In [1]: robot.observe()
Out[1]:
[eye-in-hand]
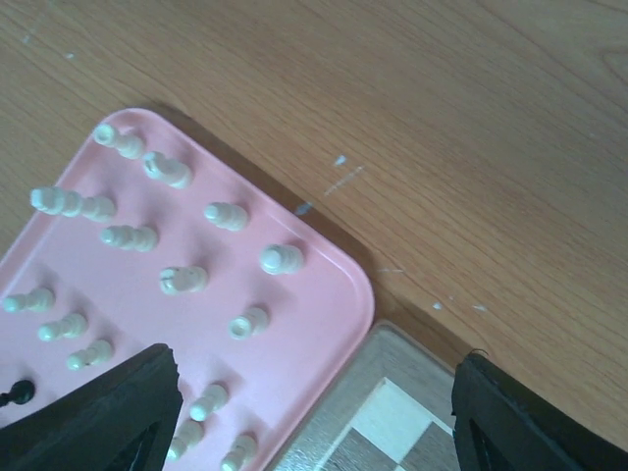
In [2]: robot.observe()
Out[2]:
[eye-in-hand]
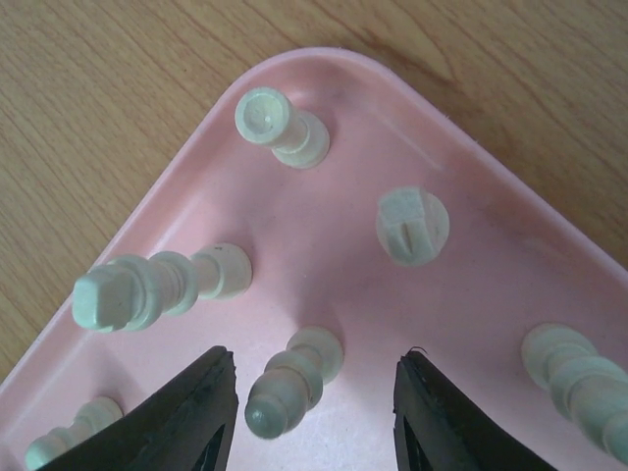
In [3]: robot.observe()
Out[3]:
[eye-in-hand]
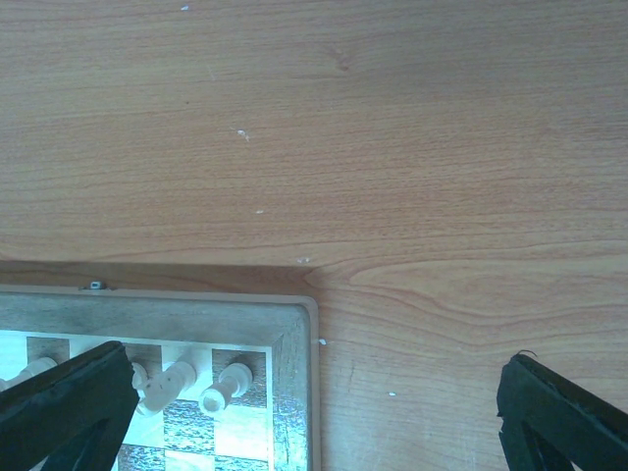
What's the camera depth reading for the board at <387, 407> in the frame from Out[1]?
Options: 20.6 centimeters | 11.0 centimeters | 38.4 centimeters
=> 20.6 centimeters
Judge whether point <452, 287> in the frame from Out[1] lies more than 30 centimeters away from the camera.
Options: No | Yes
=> No
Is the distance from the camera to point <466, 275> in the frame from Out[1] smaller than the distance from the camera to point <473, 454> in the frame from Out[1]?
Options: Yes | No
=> No
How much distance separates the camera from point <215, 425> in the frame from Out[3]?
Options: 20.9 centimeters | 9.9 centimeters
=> 20.9 centimeters
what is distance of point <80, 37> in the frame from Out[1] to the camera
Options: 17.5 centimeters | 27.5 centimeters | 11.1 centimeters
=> 27.5 centimeters
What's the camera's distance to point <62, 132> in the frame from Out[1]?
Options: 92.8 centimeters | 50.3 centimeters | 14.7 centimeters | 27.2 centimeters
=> 27.2 centimeters
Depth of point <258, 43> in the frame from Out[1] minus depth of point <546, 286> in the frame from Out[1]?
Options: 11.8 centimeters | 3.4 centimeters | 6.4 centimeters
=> 3.4 centimeters
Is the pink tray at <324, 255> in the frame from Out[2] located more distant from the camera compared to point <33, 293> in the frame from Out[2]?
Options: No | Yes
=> No
